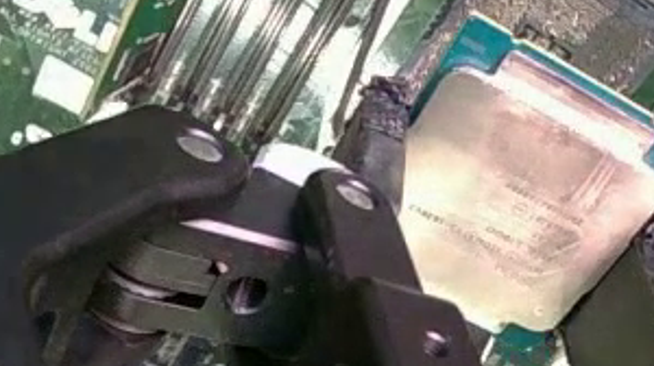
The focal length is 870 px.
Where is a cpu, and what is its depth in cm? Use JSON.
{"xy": [550, 171], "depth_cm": 14.0}
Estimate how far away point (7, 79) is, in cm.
21.7
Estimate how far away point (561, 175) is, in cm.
14.0
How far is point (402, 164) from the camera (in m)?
0.129
